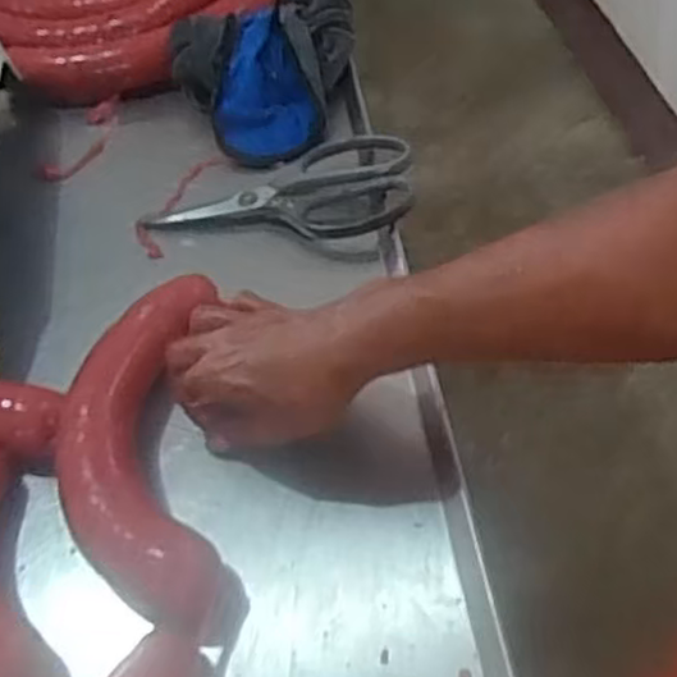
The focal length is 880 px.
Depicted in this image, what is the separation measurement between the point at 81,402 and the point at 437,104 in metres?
1.630

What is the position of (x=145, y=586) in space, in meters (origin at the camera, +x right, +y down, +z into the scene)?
(-0.095, 0.122, 0.491)

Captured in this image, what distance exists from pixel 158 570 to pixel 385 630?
0.121 m

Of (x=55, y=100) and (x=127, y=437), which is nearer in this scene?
(x=127, y=437)

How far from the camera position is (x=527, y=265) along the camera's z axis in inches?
16.25

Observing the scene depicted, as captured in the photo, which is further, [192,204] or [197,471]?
[192,204]

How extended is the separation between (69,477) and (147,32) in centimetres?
44.5

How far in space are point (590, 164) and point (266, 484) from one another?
145.3 centimetres

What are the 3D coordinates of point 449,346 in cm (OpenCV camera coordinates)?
(5.7, 0.3, 45.1)

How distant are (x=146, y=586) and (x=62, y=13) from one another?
21.60 inches

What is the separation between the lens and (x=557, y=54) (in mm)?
2075

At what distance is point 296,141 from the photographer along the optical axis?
69.9cm

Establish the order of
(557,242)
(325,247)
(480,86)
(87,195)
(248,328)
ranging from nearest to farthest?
(557,242)
(248,328)
(325,247)
(87,195)
(480,86)

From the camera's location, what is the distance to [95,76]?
0.792 metres

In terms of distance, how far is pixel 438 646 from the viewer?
467 mm

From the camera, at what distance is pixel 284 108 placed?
2.342ft

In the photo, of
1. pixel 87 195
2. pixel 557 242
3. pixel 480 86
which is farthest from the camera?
pixel 480 86

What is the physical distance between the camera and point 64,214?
0.743m

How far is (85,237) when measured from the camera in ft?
2.430

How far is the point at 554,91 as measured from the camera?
2.023 m

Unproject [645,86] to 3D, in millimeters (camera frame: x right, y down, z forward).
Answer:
(629, -516, 1702)

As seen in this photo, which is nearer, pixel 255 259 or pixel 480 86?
pixel 255 259

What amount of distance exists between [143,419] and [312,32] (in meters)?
0.367
